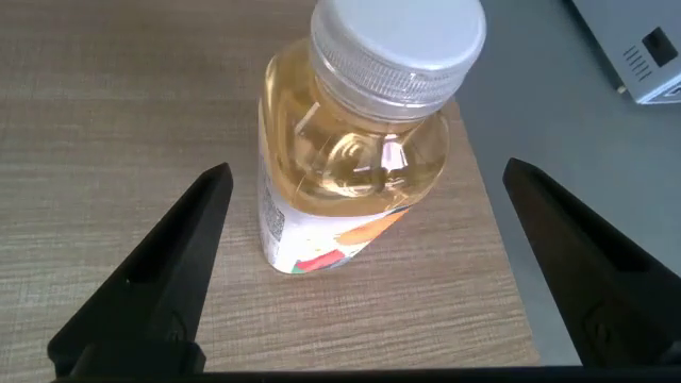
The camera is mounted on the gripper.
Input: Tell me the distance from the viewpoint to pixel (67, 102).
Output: 22.7 centimeters
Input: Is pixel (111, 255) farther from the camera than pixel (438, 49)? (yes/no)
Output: yes
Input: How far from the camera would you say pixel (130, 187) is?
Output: 21.5 centimeters
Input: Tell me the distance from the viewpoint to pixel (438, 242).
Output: 25.0 centimeters
